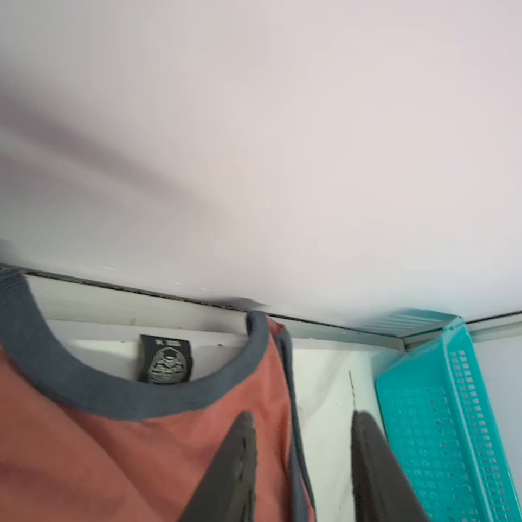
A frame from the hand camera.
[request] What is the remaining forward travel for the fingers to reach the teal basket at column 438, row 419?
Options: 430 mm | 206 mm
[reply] 206 mm
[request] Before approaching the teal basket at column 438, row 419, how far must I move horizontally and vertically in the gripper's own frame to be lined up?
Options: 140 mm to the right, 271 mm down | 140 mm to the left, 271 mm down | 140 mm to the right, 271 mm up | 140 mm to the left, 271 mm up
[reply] 140 mm to the right, 271 mm down
